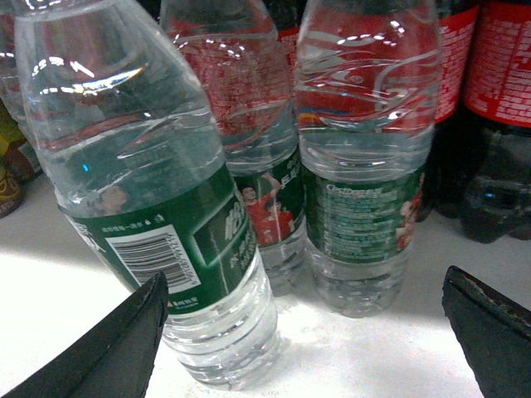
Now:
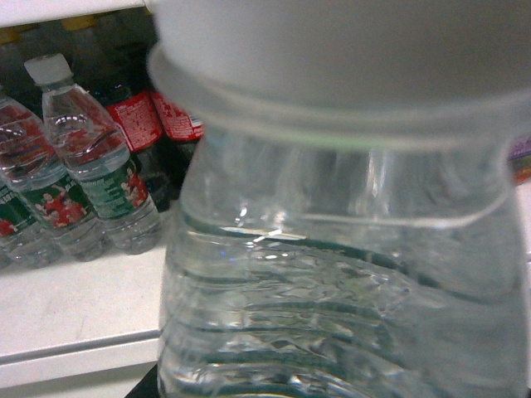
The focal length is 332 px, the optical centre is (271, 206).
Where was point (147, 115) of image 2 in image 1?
[462, 61]
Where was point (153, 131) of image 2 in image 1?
[454, 97]
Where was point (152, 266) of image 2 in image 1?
[385, 358]
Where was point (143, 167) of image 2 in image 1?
hidden
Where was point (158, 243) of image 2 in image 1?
[391, 306]
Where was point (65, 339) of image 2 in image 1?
out of view
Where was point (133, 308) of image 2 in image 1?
out of view
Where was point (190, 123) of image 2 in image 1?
out of view
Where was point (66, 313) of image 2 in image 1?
out of view
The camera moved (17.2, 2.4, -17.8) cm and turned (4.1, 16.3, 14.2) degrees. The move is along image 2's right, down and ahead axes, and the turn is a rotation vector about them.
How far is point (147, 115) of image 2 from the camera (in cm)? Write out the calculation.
Same point in image 1: (462, 61)
Lens distortion: small
Corrected for the turn = (462, 61) rotated by (-4.1, -16.3, -14.2) degrees = (317, 74)
Shift in x = 317 - 147 = 170 px
Pixels from centre = 317 - 271 = 46 px
Depth = (focal length · move right - pixels from centre · move ahead) / shift = (332 · 17.2 - 46 · (-17.8)) / 170 = (5710.4 - (-818.8)) / 170 = 6529.2 / 170 = 38.4 cm
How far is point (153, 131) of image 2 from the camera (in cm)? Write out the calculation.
Same point in image 1: (454, 97)
Lens distortion: small
Corrected for the turn = (454, 97) rotated by (-4.1, -16.3, -14.2) degrees = (318, 106)
Shift in x = 318 - 153 = 165 px
Pixels from centre = 318 - 271 = 47 px
Depth = (focal length · move right - pixels from centre · move ahead) / shift = (332 · 17.2 - 47 · (-17.8)) / 165 = (5710.4 - (-836.6)) / 165 = 6547 / 165 = 39.7 cm
